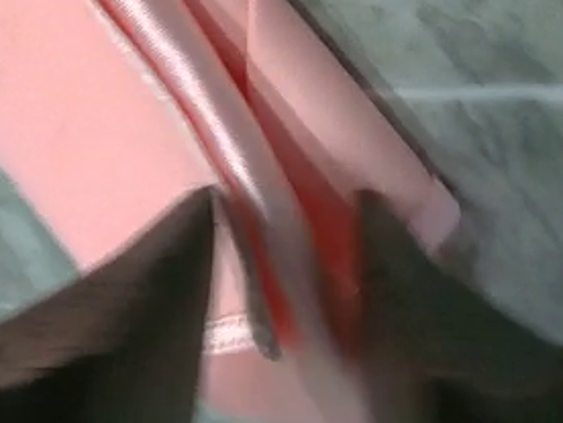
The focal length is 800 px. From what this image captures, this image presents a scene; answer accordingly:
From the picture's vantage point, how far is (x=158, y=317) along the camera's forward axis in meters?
0.117

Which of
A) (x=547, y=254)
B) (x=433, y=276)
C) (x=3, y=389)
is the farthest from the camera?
(x=547, y=254)

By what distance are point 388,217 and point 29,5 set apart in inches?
3.32

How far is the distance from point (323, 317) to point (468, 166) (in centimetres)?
4.0

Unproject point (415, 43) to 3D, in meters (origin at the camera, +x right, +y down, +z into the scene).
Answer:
(0.024, -0.030, 0.140)

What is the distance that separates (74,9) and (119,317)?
3.14 inches

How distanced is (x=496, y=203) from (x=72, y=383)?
95 millimetres

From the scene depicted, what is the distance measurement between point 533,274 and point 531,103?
0.125 feet

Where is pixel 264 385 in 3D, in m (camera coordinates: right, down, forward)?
(-0.003, 0.036, 0.175)

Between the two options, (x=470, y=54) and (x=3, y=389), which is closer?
(x=3, y=389)

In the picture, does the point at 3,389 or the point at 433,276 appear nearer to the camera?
the point at 3,389

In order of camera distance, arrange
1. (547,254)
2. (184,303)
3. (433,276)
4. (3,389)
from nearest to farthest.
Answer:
(3,389) < (433,276) < (184,303) < (547,254)

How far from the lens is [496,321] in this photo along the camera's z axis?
8.9 centimetres

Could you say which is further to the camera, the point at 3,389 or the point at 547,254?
the point at 547,254

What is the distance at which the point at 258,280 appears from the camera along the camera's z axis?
0.507ft

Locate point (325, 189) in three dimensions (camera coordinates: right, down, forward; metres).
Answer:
(0.008, -0.004, 0.149)

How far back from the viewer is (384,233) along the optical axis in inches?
5.01

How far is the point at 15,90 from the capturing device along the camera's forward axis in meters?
0.175

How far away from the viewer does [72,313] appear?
0.093 metres

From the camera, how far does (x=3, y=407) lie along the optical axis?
0.214 ft

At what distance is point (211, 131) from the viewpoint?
145 millimetres

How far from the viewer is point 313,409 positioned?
17.2 cm

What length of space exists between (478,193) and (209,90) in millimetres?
54
